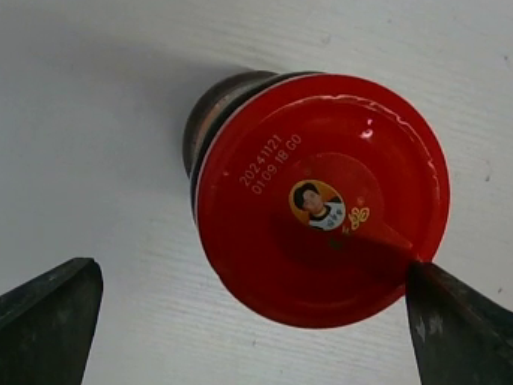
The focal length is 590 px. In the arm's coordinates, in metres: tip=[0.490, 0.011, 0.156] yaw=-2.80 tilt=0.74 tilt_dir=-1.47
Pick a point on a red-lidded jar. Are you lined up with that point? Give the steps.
Red-lidded jar: at (320, 198)
Spot straight below the gripper: (247, 269)
Error right in the image ~ 0.019 m
Error up in the image ~ 0.018 m
Image right, in the arm's axes = (cos(yaw), sin(yaw)) = (cos(-2.80), sin(-2.80)) = (-0.942, -0.335)
Image up, in the arm's axes = (-sin(yaw), cos(yaw)) = (0.335, -0.942)
Move = error right * image right + error up * image up = 0.019 * (-0.942, -0.335) + 0.018 * (0.335, -0.942) = (-0.012, -0.023) m
Target = tip + move = (0.490, 0.011) + (-0.012, -0.023) = (0.478, -0.012) m
Distance to move = sqrt((-0.012)**2 + (-0.023)**2) = 0.026 m
Lined up (within 0.02 m)? 0.026 >= 0.02, so no
